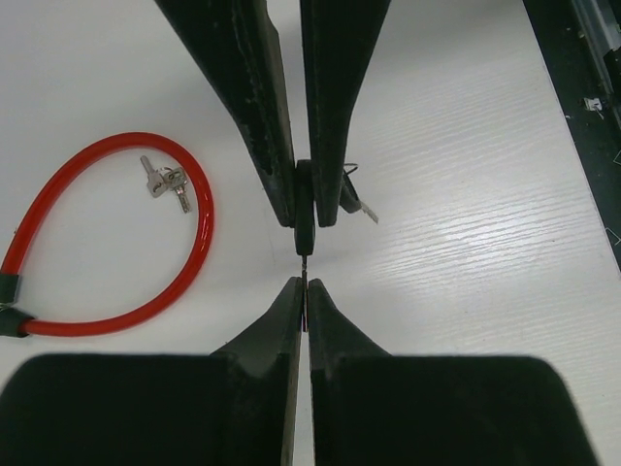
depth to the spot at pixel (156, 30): 354 mm
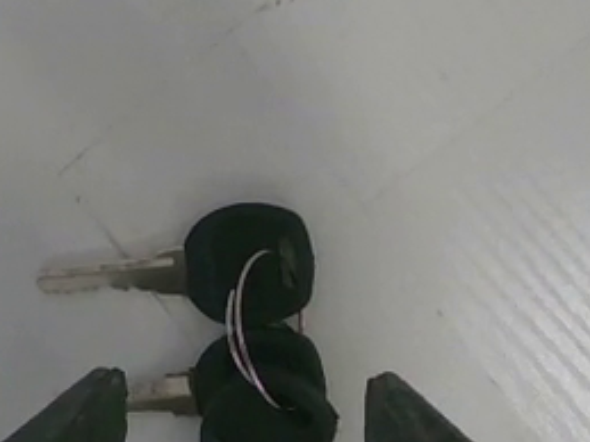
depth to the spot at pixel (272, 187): 194 mm
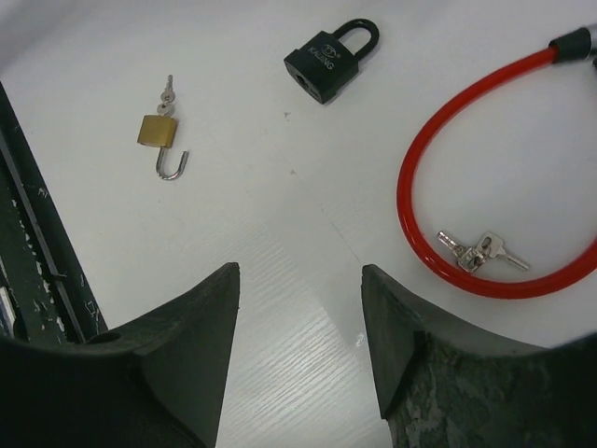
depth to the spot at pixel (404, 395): 92 mm
